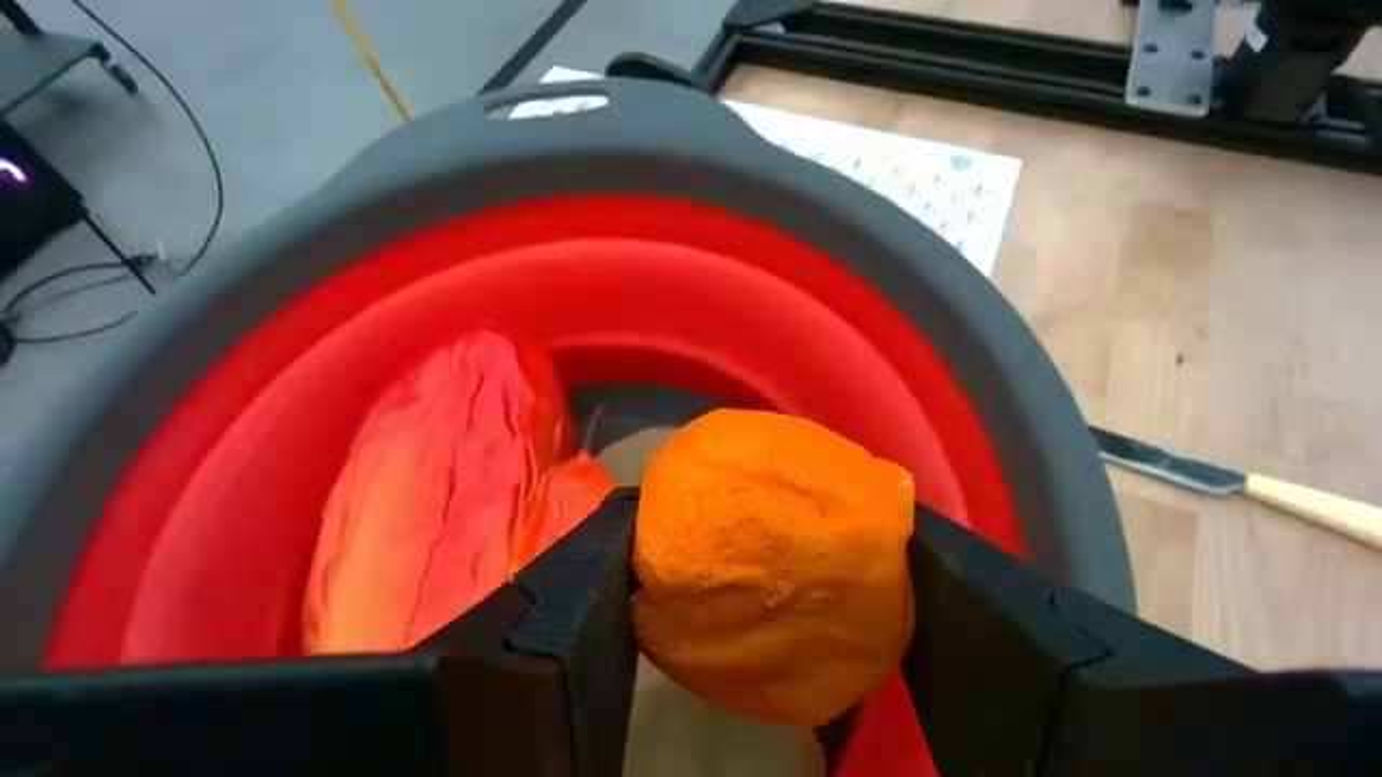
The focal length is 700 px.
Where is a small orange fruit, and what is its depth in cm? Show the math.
Pixel: (771, 564)
Opposite edges: (768, 725), (781, 414)
Size in pixels = √((781 - 768)² + (725 - 414)²) = 311 px
Real size ≈ 4.1 cm
Depth = focal length · real size / size in pixels = 700 · 4.1 / 311 = 9.2 cm
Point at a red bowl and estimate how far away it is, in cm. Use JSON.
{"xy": [908, 283], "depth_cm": 14.8}
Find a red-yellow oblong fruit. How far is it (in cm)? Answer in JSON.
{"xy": [435, 519], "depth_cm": 14.5}
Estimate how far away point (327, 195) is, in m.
0.170
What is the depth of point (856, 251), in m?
0.157
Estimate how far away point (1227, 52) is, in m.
0.495
